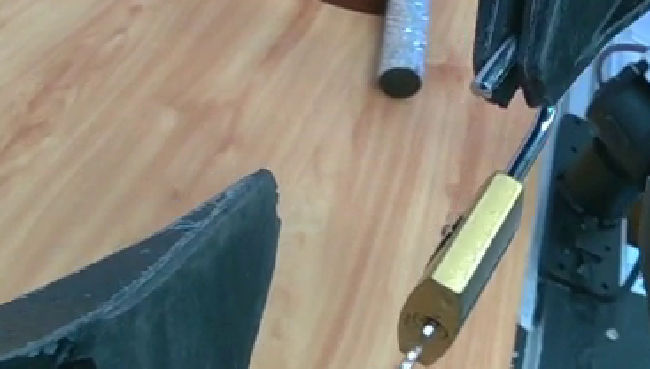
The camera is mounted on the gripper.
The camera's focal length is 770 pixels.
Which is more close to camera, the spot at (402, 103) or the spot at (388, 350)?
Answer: The spot at (388, 350)
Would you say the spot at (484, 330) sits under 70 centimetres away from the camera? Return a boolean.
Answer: True
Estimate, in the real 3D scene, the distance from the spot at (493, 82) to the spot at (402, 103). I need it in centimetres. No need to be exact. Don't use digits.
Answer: Fifty-one centimetres
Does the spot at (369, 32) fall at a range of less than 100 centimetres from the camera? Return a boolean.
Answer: True
